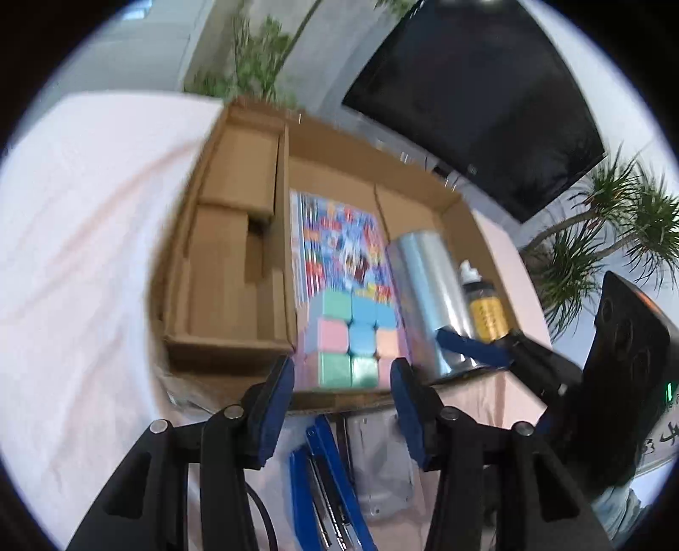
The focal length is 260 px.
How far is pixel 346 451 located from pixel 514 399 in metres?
0.403

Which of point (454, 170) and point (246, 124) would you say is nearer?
point (246, 124)

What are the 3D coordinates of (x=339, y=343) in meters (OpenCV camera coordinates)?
(-0.001, 0.036, 0.164)

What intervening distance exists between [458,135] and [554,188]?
64.6 cm

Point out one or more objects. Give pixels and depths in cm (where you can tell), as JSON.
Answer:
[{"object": "pink-clothed table", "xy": [76, 237]}, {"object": "pastel cube", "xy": [352, 339], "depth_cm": 16.9}, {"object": "cardboard box", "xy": [237, 271], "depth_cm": 20.1}, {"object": "wall-mounted black screen", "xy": [480, 93], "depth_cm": 57.4}]

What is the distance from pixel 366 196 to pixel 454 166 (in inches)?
25.98

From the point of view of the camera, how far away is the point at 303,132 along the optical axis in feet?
1.057

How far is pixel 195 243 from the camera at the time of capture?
0.190 meters

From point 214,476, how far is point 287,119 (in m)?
0.378

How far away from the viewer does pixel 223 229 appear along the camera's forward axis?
0.210 meters

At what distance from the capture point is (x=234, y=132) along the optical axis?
0.271 m

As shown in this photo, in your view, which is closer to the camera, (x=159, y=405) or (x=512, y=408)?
(x=159, y=405)

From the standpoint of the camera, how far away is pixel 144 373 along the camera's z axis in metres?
0.160

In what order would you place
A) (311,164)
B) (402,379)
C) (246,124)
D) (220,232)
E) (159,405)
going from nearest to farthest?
(402,379) → (159,405) → (220,232) → (246,124) → (311,164)

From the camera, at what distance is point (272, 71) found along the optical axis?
2.115ft

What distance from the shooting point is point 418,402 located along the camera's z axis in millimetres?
79

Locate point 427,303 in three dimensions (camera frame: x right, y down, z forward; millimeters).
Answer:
(93, 18, 267)

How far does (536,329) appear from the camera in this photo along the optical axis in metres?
0.619
